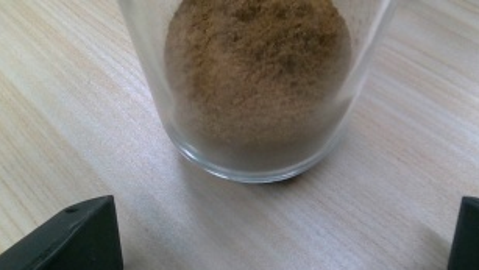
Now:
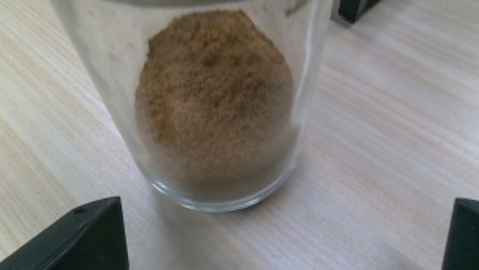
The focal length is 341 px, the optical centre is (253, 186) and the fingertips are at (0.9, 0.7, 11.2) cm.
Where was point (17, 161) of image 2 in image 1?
[26, 126]
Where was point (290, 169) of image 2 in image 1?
[335, 139]
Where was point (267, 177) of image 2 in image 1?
[317, 143]
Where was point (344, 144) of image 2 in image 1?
[390, 112]
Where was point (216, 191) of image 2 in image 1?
[255, 158]
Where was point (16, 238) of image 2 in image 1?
[28, 210]
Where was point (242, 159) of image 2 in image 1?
[294, 120]
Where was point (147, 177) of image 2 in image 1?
[176, 140]
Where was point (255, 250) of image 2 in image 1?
[296, 226]
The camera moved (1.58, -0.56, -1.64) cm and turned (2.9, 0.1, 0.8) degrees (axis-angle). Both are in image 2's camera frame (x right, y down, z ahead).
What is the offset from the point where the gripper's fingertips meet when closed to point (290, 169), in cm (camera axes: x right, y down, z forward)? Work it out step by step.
Match in image 1: (335, 139)
Lens distortion: small
Corrected for the turn = (335, 139) rotated by (-2.9, -0.1, -0.8) degrees = (333, 155)
Parallax in x = 333 - 290 = 43 px
Pixels from centre = 333 - 253 = 80 px
Depth = (focal length * move right - pixels from centre * move ahead) / parallax = (341 * 1.58 - 80 * (-1.64)) / 43 = (538.78 - (-131.2)) / 43 = 669.98 / 43 = 15.6 cm
Right of the camera = (x - centre x) * depth / focal length = (290 - 253) * 15.6 / 341 = 1.7 cm
Down from the camera = (y - centre y) * depth / focal length = (169 - 186) * 15.6 / 341 = -0.8 cm
From the fingertips = (right, down, depth) - fingertips = (1.7, -0.8, 15.6) - (0.9, 0.7, 11.2) = (0.8, -1.5, 4.4) cm
Would the fingertips close on that exact spot? no
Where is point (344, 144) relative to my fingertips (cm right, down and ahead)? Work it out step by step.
Match in image 1: (390, 112)
Lens distortion: small
Corrected for the turn = (390, 112) rotated by (-2.9, -0.1, -0.8) degrees = (387, 128)
Parallax in x = 387 - 344 = 43 px
Pixels from centre = 387 - 253 = 134 px
Depth = (focal length * move right - pixels from centre * move ahead) / parallax = (341 * 1.58 - 134 * (-1.64)) / 43 = (538.78 - (-219.76)) / 43 = 758.54 / 43 = 17.6 cm
Right of the camera = (x - centre x) * depth / focal length = (344 - 253) * 17.6 / 341 = 4.7 cm
Down from the camera = (y - centre y) * depth / focal length = (144 - 186) * 17.6 / 341 = -2.2 cm
From the fingertips = (right, down, depth) - fingertips = (4.7, -2.2, 17.6) - (0.9, 0.7, 11.2) = (3.8, -2.9, 6.4) cm
Would the fingertips close on that exact spot? no
